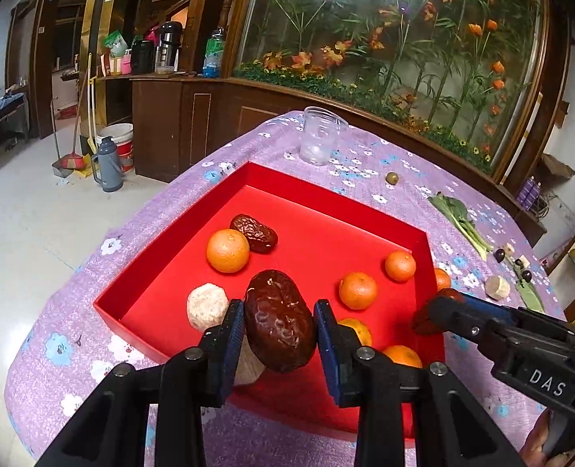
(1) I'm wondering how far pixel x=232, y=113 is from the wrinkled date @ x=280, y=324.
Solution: Around 145.6 centimeters, point to point.
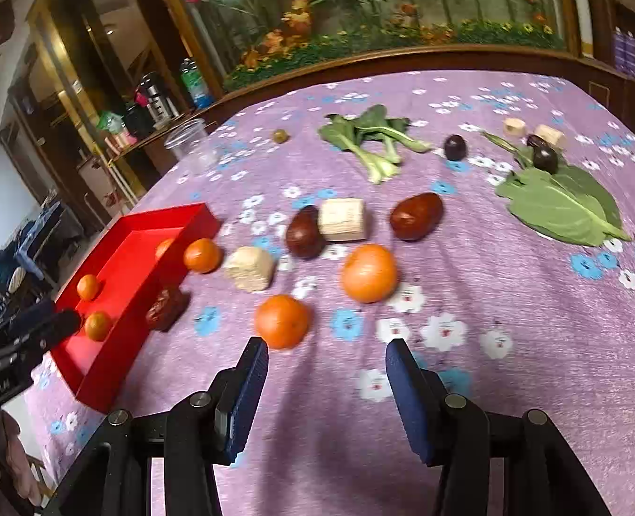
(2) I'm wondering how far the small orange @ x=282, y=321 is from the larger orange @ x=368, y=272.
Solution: Around 5.6 centimeters, point to point.
